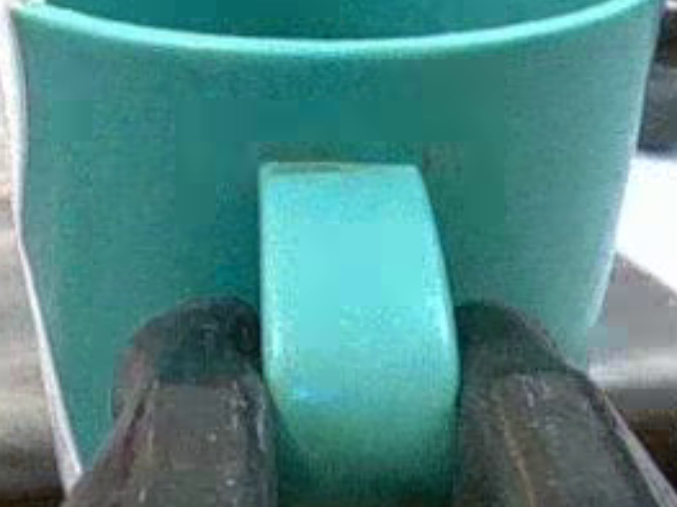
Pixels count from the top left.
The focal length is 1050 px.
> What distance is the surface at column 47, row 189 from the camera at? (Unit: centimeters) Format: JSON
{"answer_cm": 10.8}
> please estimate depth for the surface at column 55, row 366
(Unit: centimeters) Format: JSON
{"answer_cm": 12.6}
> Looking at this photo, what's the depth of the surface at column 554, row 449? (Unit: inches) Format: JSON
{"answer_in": 2.7}
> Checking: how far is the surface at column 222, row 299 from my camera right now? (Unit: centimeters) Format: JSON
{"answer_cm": 9.4}
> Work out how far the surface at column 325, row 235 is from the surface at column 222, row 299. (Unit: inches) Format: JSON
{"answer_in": 0.5}
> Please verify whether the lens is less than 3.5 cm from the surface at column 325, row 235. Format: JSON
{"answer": false}
